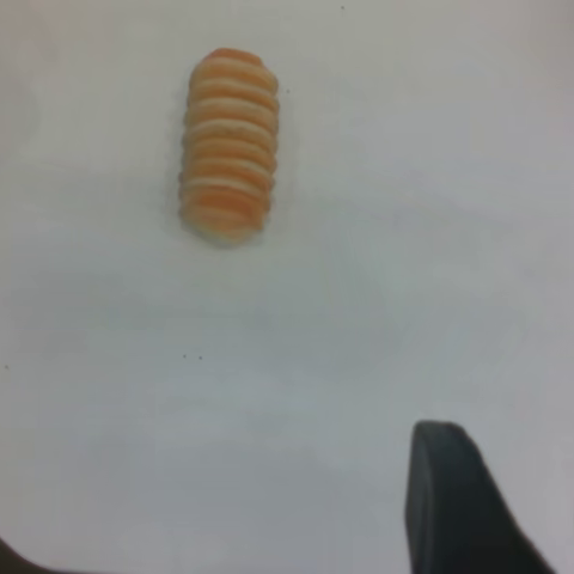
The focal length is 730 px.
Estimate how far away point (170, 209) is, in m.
0.491
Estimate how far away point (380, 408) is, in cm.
43.5
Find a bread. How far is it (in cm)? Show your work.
Location: (230, 144)
Opposite edges: (183, 142), (276, 149)
Size in pixels = √((276 - 183)² + (149 - 142)²) = 93 px
Physical size ≈ 6.1 cm
Distance = focal length × physical size / size in pixels = 730 × 6.1 / 93 = 47.9 cm
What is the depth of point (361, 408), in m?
0.434
